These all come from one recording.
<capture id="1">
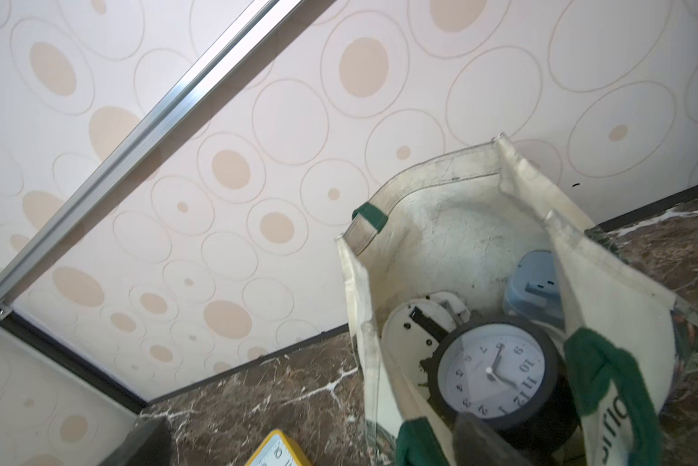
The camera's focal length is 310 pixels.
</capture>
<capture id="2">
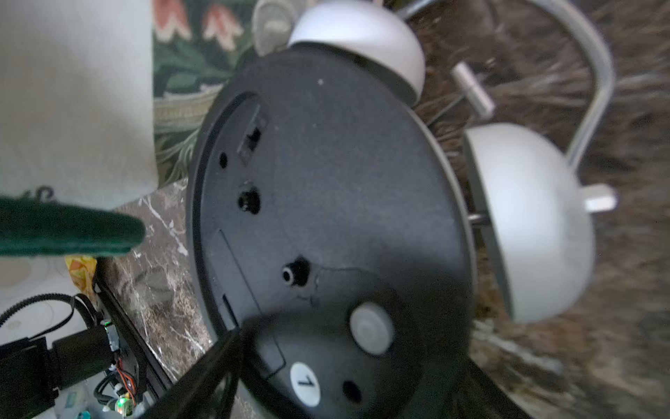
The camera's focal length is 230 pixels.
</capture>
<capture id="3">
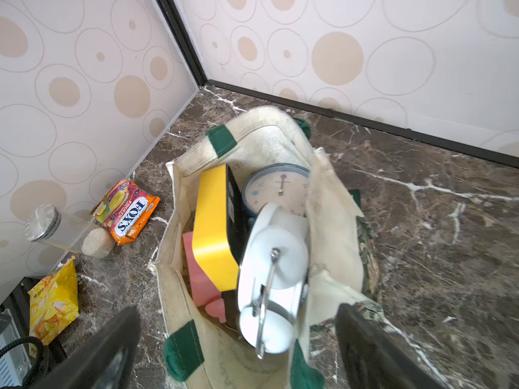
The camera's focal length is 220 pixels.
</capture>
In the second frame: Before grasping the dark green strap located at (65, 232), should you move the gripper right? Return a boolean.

false

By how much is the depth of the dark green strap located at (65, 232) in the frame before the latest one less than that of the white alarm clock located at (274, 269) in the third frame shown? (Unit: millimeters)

95

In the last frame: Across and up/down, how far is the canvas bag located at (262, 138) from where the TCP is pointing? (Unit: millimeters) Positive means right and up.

[35, 15]

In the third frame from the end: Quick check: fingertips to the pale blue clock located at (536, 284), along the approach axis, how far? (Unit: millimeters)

219

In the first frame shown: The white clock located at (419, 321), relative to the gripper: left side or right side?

right

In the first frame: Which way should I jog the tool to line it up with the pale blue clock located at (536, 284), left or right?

right

